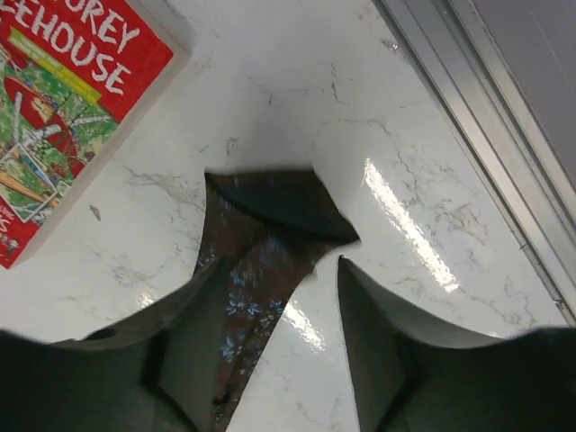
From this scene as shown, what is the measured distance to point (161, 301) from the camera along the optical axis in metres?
0.100

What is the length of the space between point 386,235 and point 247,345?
0.433ft

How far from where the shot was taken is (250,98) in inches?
8.32

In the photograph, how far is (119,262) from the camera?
26.0 centimetres

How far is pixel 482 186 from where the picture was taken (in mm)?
213

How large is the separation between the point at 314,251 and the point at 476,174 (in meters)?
0.111

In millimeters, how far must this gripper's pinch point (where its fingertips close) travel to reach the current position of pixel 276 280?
98

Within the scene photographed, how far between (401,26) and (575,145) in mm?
118

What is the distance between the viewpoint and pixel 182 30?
20.3 cm

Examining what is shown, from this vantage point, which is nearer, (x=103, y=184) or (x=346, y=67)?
(x=346, y=67)

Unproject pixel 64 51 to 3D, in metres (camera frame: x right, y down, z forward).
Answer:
(-0.124, -0.092, 0.195)

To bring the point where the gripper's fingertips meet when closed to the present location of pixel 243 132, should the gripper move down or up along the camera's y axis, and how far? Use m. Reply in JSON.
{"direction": "up", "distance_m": 0.073}

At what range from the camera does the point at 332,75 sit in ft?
0.663

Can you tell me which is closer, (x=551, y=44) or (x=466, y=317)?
(x=551, y=44)

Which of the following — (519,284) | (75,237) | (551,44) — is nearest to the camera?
(551,44)

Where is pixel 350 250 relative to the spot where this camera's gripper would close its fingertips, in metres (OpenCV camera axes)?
(0.045, 0.002, 0.087)

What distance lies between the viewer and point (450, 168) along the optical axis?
212mm

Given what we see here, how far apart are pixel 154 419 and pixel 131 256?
20.8 cm

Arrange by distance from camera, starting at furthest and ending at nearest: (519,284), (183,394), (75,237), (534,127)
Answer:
(75,237) → (519,284) → (534,127) → (183,394)

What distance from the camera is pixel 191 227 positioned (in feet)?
0.799

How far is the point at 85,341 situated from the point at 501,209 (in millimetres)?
234

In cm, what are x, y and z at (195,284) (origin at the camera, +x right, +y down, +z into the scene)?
(-2.9, 2.2, 11.2)

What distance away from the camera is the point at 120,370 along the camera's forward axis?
51 mm

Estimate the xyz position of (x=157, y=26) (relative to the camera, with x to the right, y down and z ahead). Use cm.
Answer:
(-7.1, -10.6, 19.4)

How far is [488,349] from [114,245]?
0.261 meters

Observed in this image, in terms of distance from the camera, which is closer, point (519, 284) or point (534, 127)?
point (534, 127)

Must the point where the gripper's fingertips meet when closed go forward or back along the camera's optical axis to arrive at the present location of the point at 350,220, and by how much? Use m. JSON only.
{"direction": "forward", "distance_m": 0.080}
